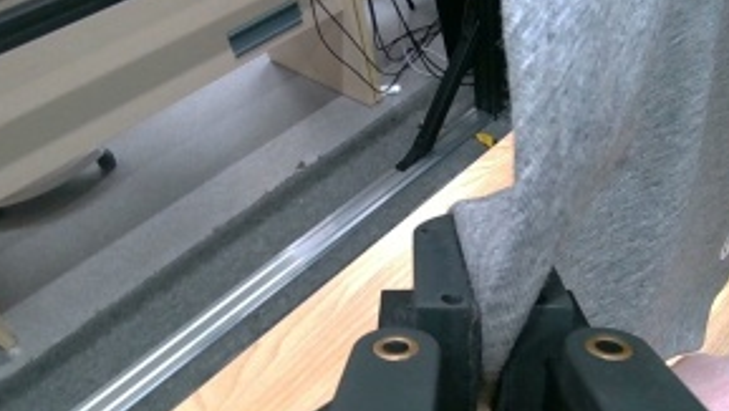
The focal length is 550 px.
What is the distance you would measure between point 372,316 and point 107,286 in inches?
44.74

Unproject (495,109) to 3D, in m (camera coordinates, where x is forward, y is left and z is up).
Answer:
(1.601, -0.390, 0.282)

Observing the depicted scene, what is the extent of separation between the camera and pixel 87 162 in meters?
1.690

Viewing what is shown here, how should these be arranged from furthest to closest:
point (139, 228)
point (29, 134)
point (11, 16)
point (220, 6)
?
point (139, 228)
point (220, 6)
point (29, 134)
point (11, 16)

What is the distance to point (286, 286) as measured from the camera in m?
1.283

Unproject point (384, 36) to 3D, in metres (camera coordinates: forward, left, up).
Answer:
(2.024, -0.079, 0.614)

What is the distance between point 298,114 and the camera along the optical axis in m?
1.773

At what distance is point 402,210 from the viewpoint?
1.392 m

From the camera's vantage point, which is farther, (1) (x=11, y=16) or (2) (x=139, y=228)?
(2) (x=139, y=228)

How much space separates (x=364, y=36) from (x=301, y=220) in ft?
1.940

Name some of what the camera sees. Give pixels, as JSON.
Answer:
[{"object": "grey fabric", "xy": [636, 117]}]

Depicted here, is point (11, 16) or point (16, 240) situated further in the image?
point (16, 240)

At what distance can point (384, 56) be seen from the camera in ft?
6.189

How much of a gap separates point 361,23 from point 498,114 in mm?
473

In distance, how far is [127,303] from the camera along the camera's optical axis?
4.361ft

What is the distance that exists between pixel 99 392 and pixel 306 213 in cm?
60.2

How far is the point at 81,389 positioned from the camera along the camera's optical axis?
3.884 ft

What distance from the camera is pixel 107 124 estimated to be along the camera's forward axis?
49.21 inches
